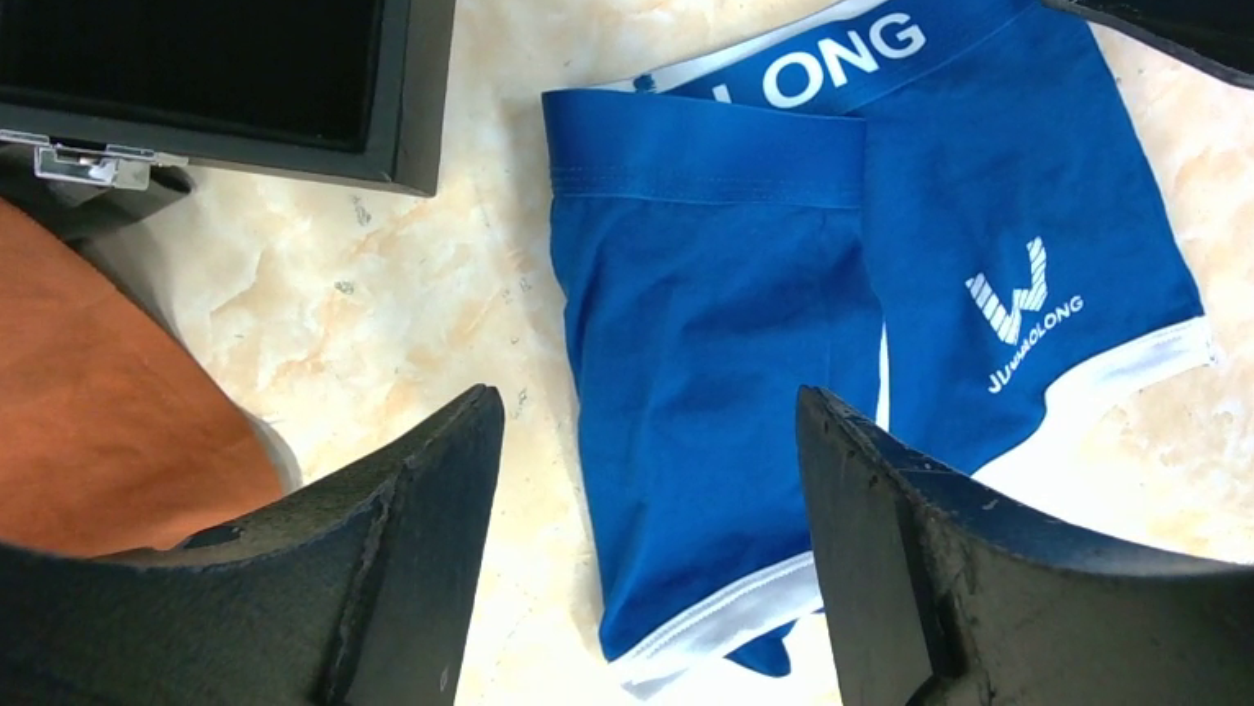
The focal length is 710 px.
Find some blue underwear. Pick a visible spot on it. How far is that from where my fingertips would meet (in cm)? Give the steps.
Where the fingertips would meet: at (646, 405), depth ≈ 14.9 cm
Blue underwear: at (858, 210), depth ≈ 24.7 cm
Forward = object depth - fingertip depth = 24.7 - 14.9 = 9.8 cm
Right of the fingertips ≈ 7.4 cm
Down from the fingertips ≈ -5.5 cm
Total distance = sqrt(forward^2 + right^2 + down^2) = sqrt(9.8^2 + 7.4^2 + (-5.5)^2) = 13.5 cm
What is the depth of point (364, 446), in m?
0.24
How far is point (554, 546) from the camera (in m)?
0.25
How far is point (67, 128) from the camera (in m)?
0.15
